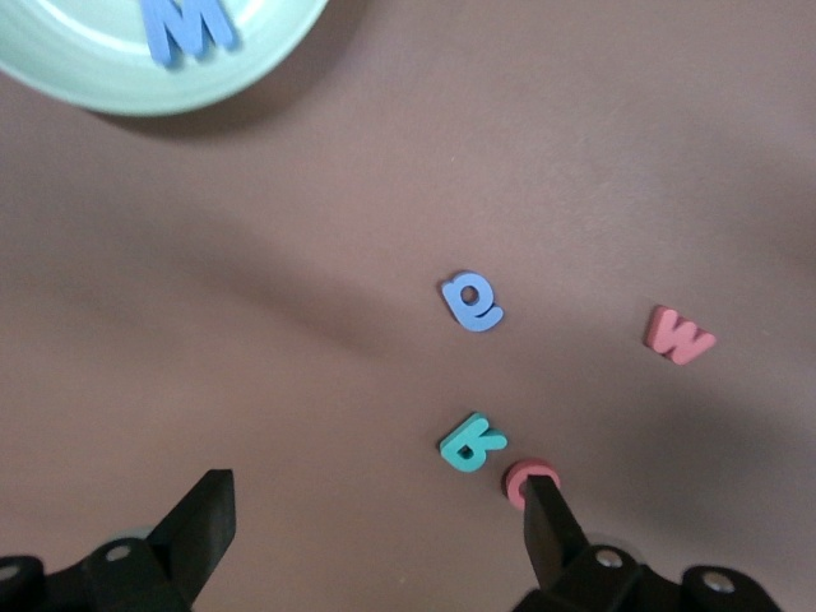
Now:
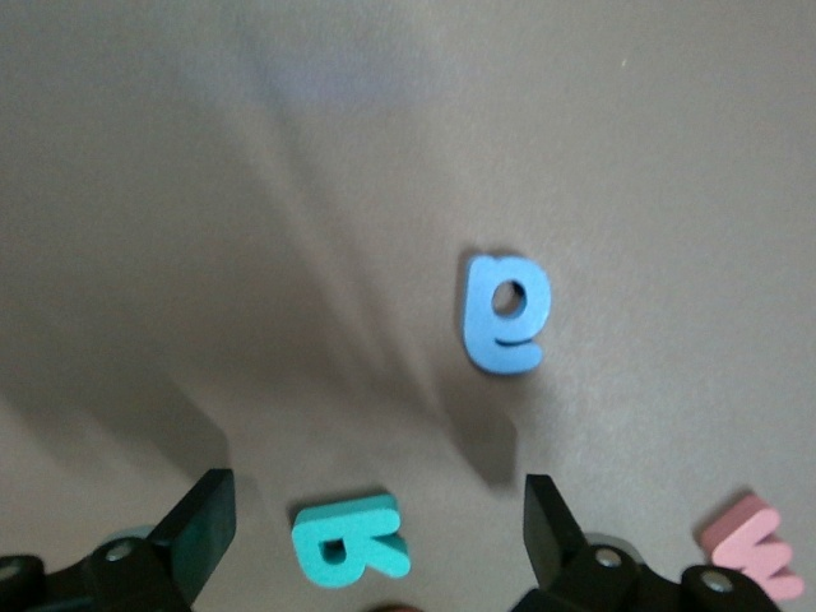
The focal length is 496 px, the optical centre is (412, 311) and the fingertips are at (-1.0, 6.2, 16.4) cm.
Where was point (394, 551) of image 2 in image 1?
[494, 436]
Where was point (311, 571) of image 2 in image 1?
[462, 467]
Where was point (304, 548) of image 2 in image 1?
[452, 458]
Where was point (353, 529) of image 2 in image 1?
[468, 437]
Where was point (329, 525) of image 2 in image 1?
[457, 441]
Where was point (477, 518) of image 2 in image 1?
[523, 397]
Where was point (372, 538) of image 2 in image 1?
[480, 436]
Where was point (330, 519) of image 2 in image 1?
[456, 438]
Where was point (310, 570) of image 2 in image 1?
[461, 467]
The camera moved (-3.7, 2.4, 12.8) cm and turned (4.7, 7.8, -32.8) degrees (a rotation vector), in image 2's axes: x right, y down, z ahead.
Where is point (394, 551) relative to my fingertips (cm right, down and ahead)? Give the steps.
Same point in image 1: (494, 436)
Lens distortion: small
With the camera's turn undone = (494, 436) rotated by (-4.7, -7.8, 32.8) degrees = (337, 484)
Parallax in y = 484 - 551 = -67 px
Pixels from centre = 484 - 311 = 173 px
Depth = (focal length * move down - pixels from centre * move ahead) / parallax = (496 * 2.4 - 173 * 12.8) / (-67) = (1190.4 - 2214.4) / (-67) = -1024 / (-67) = 15.3 cm
Right of the camera = (x - centre x) * depth / focal length = (394 - 412) * 15.3 / 496 = -0.6 cm
Down from the camera = (y - centre y) * depth / focal length = (551 - 311) * 15.3 / 496 = 7.4 cm
From the fingertips = (right, down, depth) - fingertips = (-0.6, 7.4, 15.3) - (-1.0, 6.2, 16.4) = (0.4, 1.2, -1.1) cm
If I closed now, would that point be between the fingertips? maybe
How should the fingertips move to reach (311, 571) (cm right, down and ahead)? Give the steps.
Same point in image 1: (462, 467)
Lens distortion: small
With the camera's turn undone = (462, 467) rotated by (-4.7, -7.8, 32.8) degrees = (291, 495)
Parallax in y = 495 - 571 = -76 px
Pixels from centre = 495 - 311 = 184 px
Depth = (focal length * move down - pixels from centre * move ahead) / parallax = (496 * 2.4 - 184 * 12.8) / (-76) = (1190.4 - 2355.2) / (-76) = -1164.8 / (-76) = 15.3 cm
Right of the camera = (x - centre x) * depth / focal length = (311 - 412) * 15.3 / 496 = -3.1 cm
Down from the camera = (y - centre y) * depth / focal length = (571 - 311) * 15.3 / 496 = 8.0 cm
From the fingertips = (right, down, depth) - fingertips = (-3.1, 8.0, 15.3) - (-1.0, 6.2, 16.4) = (-2.1, 1.8, -1.1) cm
If I closed now, would that point be between the fingertips? no
